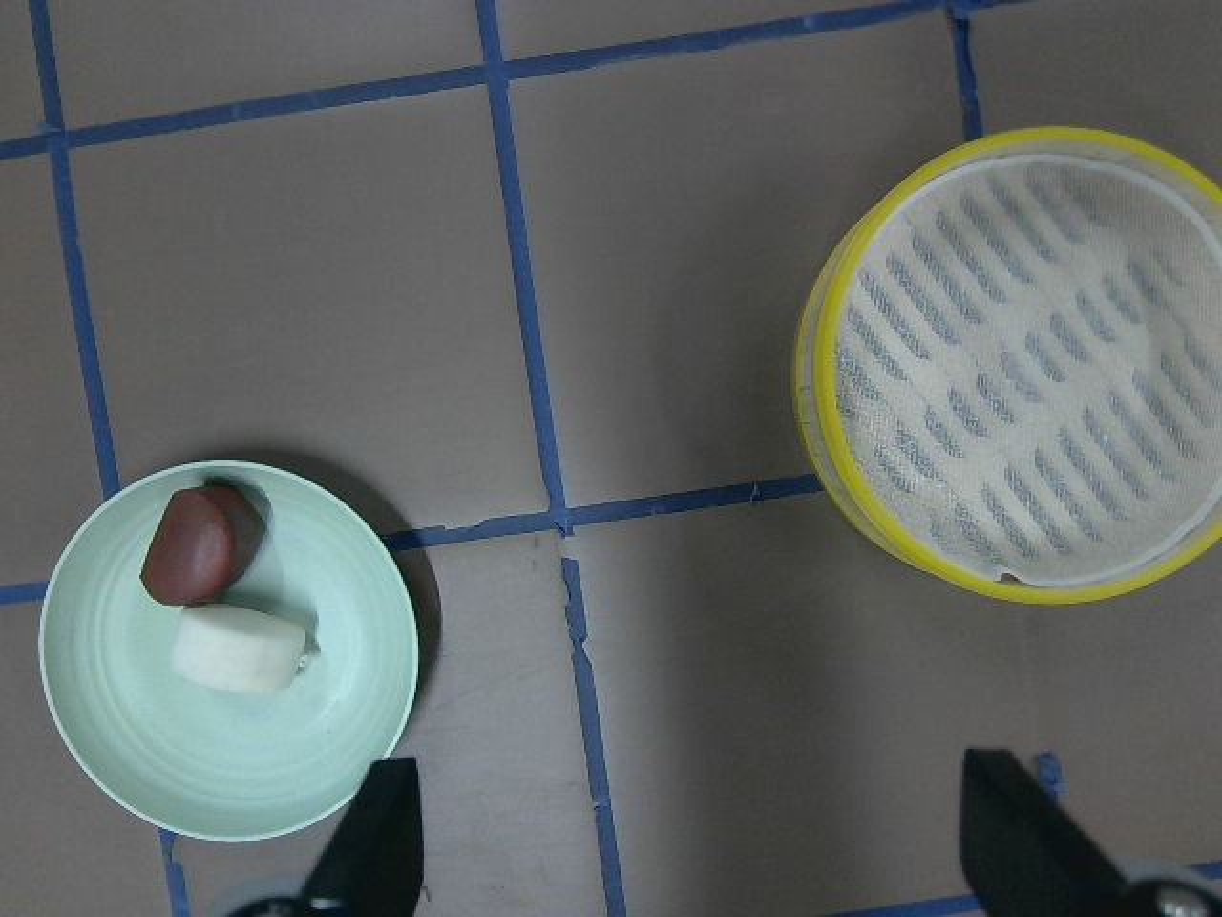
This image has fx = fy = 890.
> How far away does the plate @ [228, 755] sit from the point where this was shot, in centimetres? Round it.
Maybe 50 centimetres.
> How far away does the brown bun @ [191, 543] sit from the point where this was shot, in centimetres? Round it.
Maybe 46 centimetres.
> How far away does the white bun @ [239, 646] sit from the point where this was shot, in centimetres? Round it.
Maybe 46 centimetres.
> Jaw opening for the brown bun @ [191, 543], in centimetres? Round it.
About 5 centimetres, judging by the image.
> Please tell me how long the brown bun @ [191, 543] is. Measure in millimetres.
Probably 66 millimetres.
